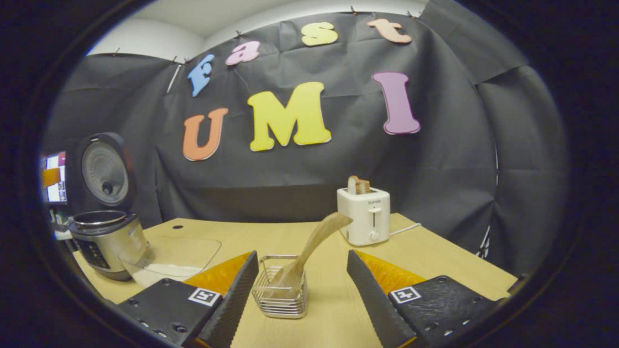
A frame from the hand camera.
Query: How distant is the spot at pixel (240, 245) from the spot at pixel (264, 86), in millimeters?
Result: About 792 millimeters.
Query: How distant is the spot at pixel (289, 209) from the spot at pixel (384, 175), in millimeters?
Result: About 407 millimeters.
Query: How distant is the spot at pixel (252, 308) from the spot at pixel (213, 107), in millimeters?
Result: About 1034 millimeters.
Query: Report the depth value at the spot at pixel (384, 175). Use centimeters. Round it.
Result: About 65 centimeters.
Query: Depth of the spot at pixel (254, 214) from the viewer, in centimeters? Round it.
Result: About 75 centimeters.
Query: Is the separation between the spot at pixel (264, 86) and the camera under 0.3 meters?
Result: No.
